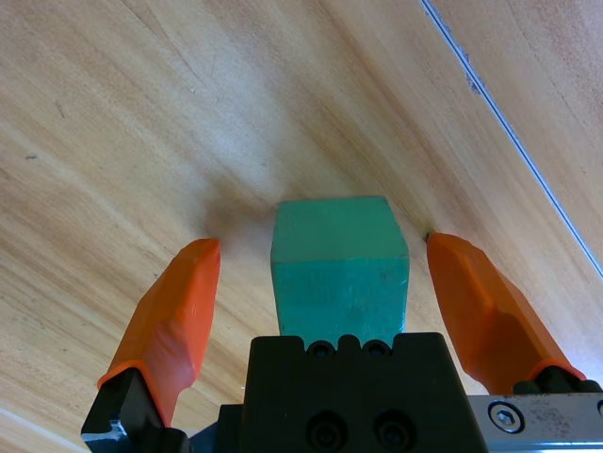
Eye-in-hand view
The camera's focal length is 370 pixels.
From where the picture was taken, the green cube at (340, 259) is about 10.2 cm away.
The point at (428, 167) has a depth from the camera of 13.3 cm.
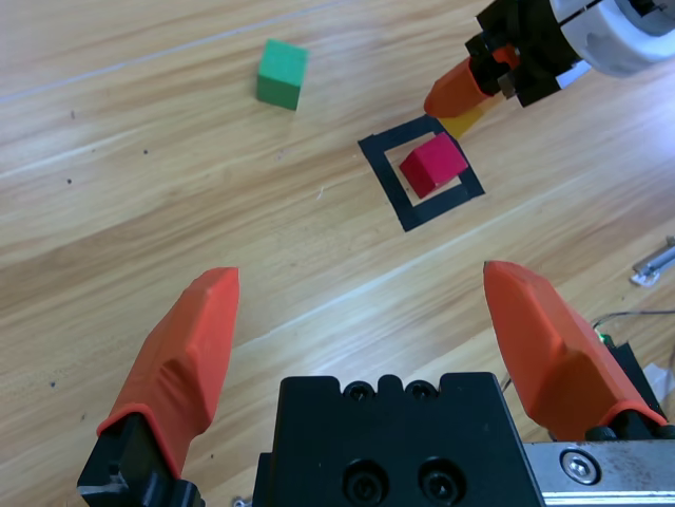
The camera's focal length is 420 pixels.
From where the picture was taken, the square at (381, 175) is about 41.2 cm away.
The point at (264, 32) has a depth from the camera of 42.0 cm.
